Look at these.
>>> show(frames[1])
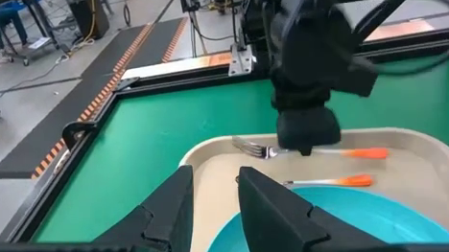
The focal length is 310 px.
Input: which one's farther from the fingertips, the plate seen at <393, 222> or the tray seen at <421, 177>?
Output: The tray.
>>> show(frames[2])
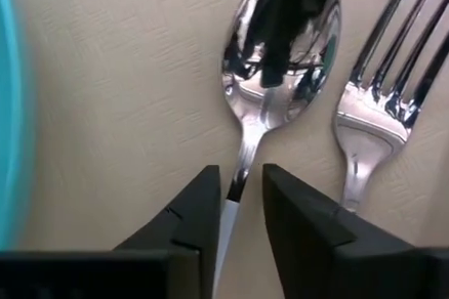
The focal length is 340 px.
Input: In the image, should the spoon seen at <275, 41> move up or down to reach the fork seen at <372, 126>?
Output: Down.
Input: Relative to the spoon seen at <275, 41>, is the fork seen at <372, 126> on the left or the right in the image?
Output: Right.
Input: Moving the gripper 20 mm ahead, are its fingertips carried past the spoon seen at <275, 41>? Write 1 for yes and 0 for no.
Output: 1
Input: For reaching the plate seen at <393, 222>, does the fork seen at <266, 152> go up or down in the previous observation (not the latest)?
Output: Down.
